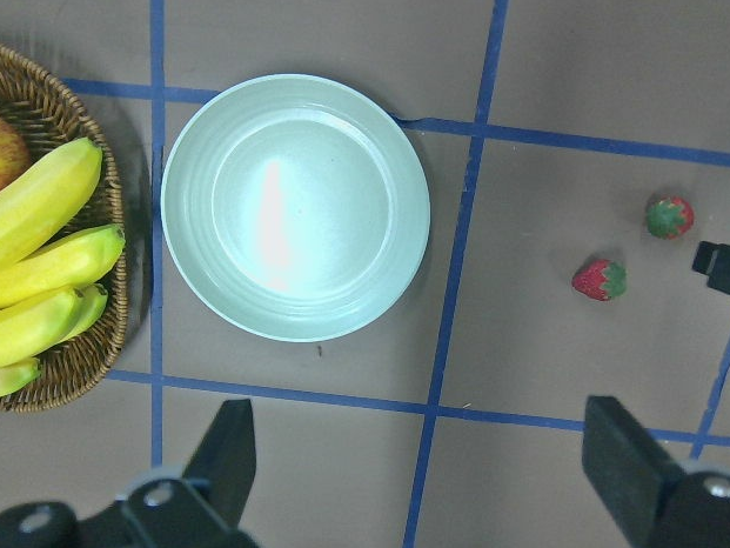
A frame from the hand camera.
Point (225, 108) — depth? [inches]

15.2 inches

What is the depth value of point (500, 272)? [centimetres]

43.6 centimetres

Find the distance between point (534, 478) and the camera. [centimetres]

49.2 centimetres

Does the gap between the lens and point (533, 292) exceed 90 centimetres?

No

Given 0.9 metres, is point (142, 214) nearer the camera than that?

Yes

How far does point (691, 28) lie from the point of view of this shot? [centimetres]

38.0 centimetres

